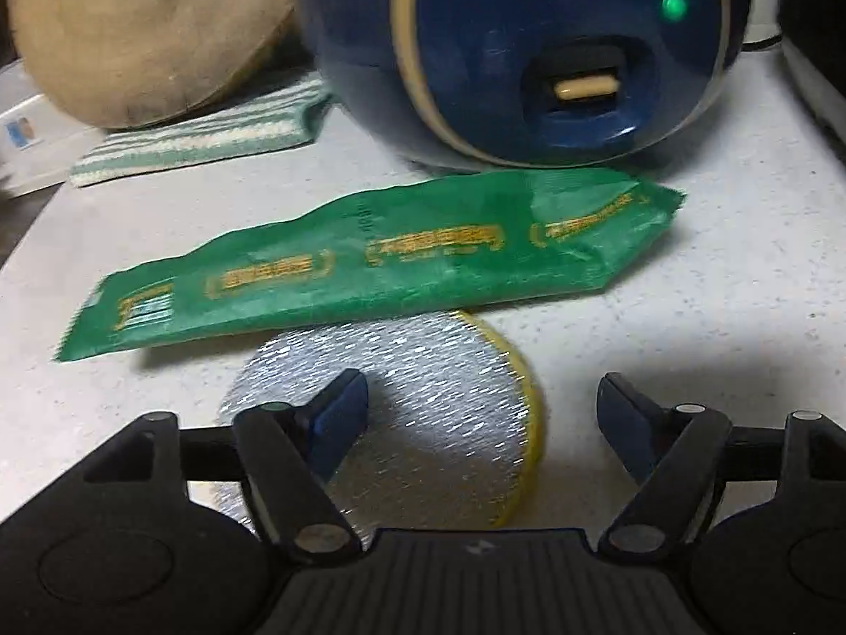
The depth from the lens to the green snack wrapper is 7 inches.
